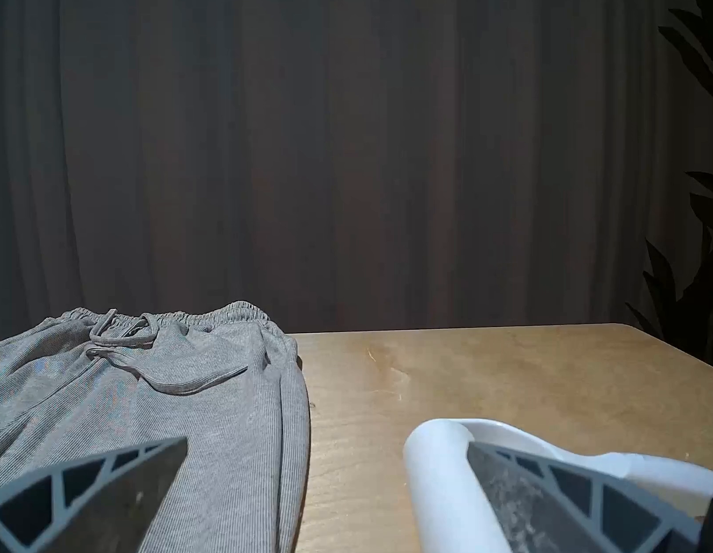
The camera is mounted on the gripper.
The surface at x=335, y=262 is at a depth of 113 cm.
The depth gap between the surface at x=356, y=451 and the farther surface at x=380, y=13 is 75 cm.
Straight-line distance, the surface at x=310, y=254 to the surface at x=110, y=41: 74 cm.
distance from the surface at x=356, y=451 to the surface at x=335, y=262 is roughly 88 cm
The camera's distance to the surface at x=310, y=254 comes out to 113 cm.
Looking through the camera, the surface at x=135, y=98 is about 103 cm away.
